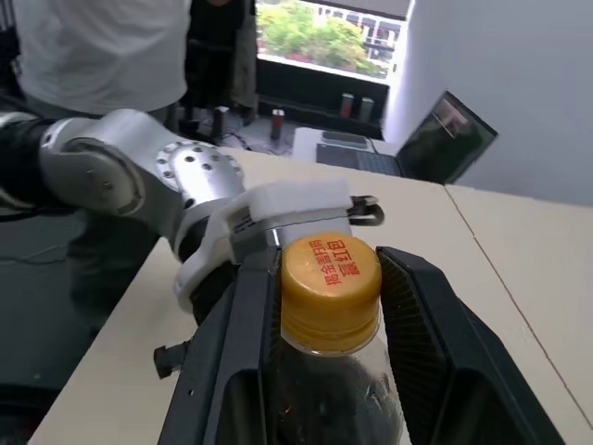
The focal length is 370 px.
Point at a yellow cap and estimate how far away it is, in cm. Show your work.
Pixel: (330, 269)
Endpoints: (331, 233), (331, 352)
Span in the image = 352 - 233 = 119 px
True span: about 3.1 cm
Distance = focal length * true span / span in the image = 370 * 3.1 / 119 = 9.6 cm
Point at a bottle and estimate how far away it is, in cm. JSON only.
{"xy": [332, 348], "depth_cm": 9.2}
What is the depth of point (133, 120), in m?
0.229
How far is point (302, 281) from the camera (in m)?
0.088
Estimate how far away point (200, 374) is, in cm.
6.0
